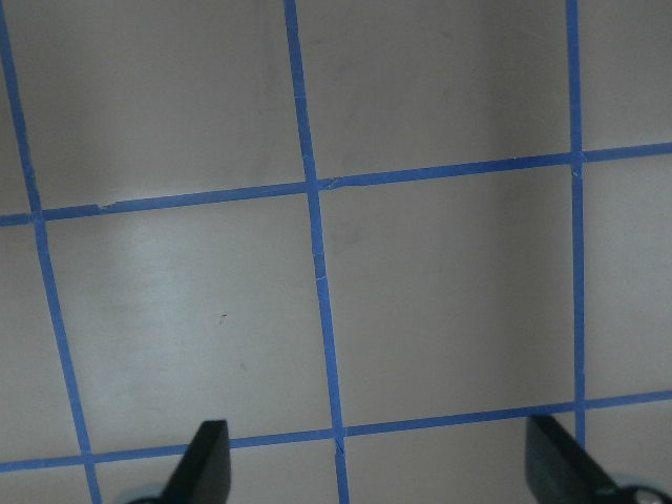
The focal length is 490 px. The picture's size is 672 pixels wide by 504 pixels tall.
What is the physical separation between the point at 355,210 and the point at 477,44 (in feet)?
0.579

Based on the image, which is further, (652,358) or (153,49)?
(652,358)

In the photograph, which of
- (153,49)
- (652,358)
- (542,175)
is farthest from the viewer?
(652,358)

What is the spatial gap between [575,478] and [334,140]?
1.170 feet

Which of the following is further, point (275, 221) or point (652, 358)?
point (652, 358)

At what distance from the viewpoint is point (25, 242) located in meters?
0.439

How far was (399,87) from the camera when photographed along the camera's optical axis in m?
0.425

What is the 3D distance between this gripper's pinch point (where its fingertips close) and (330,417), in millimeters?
333

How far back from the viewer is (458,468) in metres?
0.489

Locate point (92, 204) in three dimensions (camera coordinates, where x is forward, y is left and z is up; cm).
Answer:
(43.5, 21.9, 4.3)

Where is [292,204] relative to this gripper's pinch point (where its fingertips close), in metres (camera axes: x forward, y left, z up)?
(0.280, 0.053, 0.101)

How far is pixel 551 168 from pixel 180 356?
1.260 ft

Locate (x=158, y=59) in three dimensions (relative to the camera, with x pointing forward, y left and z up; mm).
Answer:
(415, 153, 164)

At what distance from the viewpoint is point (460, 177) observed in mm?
439

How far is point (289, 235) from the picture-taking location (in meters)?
0.445

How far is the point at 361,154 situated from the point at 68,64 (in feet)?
0.858

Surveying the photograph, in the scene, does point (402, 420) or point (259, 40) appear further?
point (402, 420)

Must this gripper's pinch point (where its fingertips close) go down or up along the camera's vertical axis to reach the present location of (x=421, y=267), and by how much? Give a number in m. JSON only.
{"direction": "up", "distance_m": 0.044}

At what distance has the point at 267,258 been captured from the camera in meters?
0.448

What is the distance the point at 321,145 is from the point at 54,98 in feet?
0.766

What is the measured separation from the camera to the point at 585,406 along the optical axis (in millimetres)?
481

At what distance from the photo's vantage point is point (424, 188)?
44.0 centimetres

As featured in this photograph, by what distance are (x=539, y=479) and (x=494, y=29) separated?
1.273 feet

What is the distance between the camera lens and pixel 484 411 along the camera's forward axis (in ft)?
1.572

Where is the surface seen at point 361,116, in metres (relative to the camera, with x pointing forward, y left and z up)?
(0.428, -0.021, 0.119)

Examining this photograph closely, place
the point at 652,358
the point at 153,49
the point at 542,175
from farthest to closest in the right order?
the point at 652,358
the point at 542,175
the point at 153,49

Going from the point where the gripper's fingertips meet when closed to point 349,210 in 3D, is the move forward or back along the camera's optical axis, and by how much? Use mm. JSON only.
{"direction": "forward", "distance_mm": 282}
